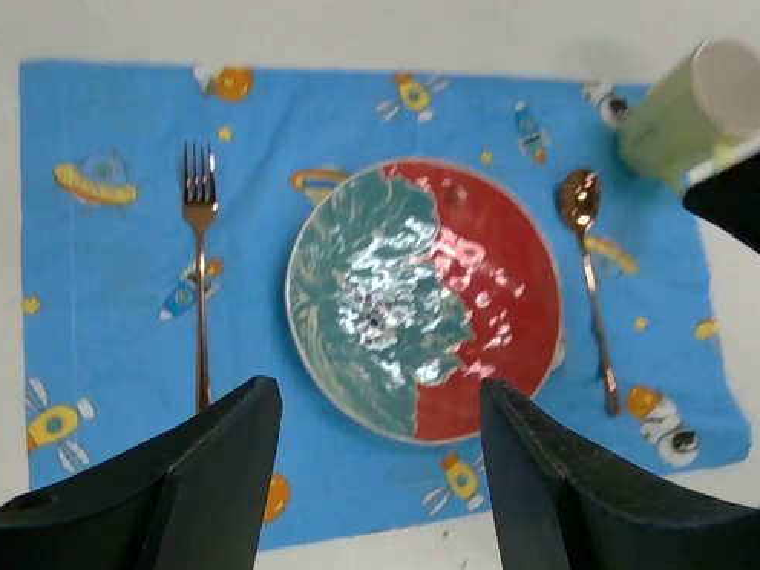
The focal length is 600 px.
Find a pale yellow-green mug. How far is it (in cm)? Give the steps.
Position in the image: (713, 101)
Edge pixels: (663, 77), (730, 149)
Span in pixels = √((730 − 663)² + (149 − 77)²) = 98 px
True span ≈ 7.6 cm
Distance = focal length × true span / span in pixels = 600 × 7.6 / 98 = 46.5 cm
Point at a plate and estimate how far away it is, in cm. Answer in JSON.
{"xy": [423, 291], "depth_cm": 46.0}
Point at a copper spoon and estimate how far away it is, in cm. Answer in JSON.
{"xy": [576, 199], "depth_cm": 50.4}
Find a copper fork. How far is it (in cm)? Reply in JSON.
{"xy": [199, 163], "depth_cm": 43.9}
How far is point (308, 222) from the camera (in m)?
0.429
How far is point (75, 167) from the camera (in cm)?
41.6
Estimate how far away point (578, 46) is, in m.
0.549
